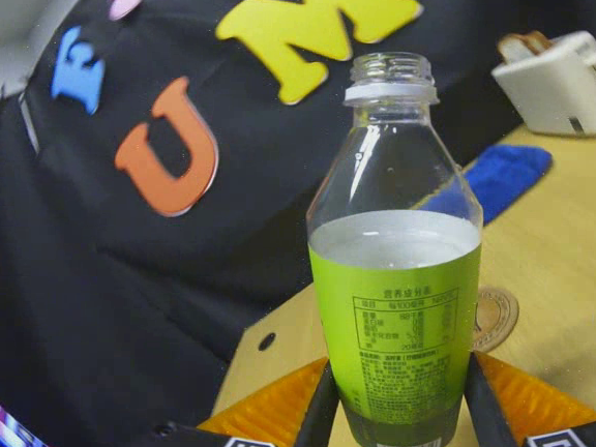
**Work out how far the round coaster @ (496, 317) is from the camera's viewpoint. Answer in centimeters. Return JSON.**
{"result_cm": 24}

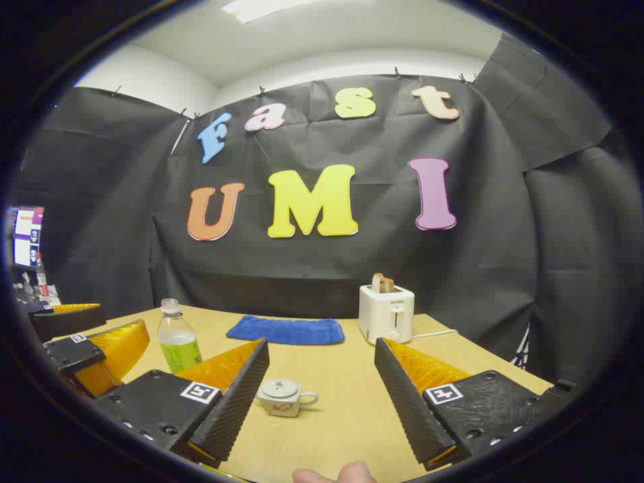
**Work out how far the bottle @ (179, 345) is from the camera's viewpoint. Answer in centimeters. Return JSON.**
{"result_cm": 22}

